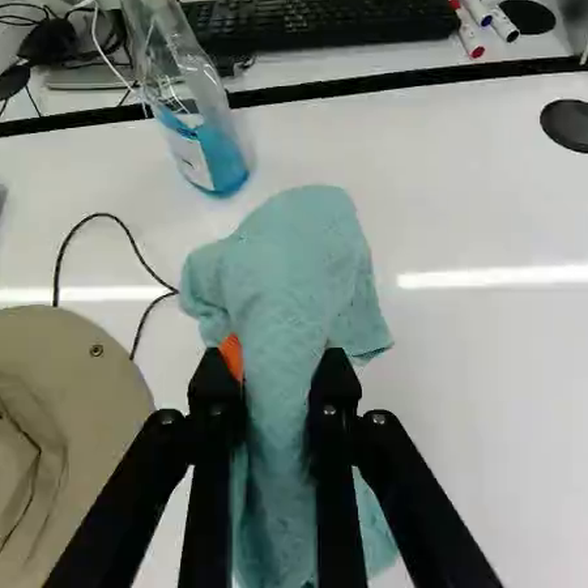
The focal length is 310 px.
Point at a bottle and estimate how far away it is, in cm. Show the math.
Location: (182, 88)
Edge pixels: (142, 92), (208, 59)
Apparent span = √((208 − 142)² + (92 − 59)²) = 74 px
Physical span ≈ 6.8 cm
Distance = focal length × physical span ÷ apparent span = 310 × 6.8 ÷ 74 = 28.5 cm
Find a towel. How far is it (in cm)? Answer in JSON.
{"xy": [286, 284], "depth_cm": 12.0}
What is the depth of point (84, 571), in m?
0.08
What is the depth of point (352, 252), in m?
0.14
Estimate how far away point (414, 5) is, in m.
0.45
